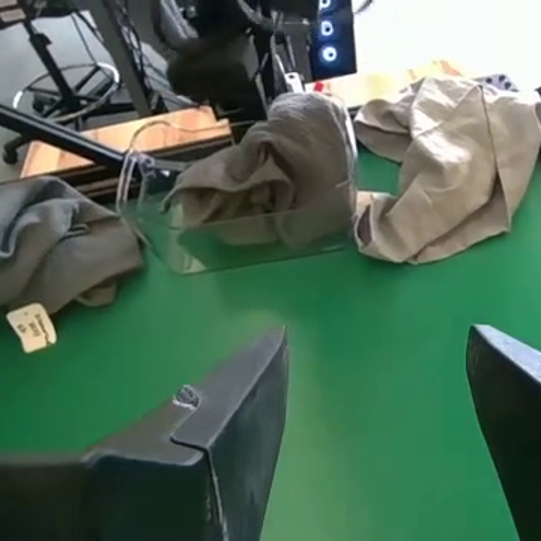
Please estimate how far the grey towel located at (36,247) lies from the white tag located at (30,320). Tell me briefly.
0.082 m
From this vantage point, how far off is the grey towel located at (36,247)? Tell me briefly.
It's 0.530 m away.
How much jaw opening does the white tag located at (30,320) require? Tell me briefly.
roughly 0.039 m
